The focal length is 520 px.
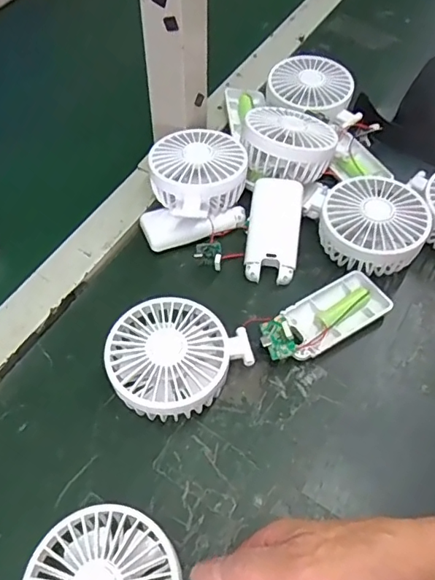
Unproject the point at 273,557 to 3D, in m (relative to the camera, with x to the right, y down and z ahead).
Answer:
(0.028, 0.137, 0.265)

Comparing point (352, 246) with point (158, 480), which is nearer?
point (158, 480)

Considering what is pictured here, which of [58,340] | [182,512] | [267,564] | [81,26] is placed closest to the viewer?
[267,564]

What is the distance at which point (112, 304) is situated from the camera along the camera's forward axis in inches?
17.28

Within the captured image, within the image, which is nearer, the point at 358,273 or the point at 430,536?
the point at 430,536

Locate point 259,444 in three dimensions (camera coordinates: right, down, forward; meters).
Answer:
(0.030, 0.110, 0.371)

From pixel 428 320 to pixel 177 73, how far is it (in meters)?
0.296

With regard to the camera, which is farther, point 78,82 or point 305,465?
point 78,82

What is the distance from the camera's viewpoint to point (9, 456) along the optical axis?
36.7 cm

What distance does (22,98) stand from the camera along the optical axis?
0.604 metres

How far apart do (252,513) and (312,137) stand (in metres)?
0.317

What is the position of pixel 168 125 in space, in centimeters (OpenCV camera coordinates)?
(-4.7, -15.8, 49.9)

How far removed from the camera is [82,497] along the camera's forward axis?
350mm

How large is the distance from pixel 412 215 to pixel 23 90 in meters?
0.455

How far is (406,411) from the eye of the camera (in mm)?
387

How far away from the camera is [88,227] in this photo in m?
0.469

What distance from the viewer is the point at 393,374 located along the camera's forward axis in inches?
15.88

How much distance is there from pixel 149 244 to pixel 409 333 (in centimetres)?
23.1

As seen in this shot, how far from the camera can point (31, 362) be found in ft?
1.329

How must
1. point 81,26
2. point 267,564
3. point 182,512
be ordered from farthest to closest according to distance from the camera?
1. point 81,26
2. point 182,512
3. point 267,564

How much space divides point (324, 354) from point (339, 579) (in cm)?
18.1

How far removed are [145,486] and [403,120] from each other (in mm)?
434

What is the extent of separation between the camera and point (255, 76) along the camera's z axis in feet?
2.000
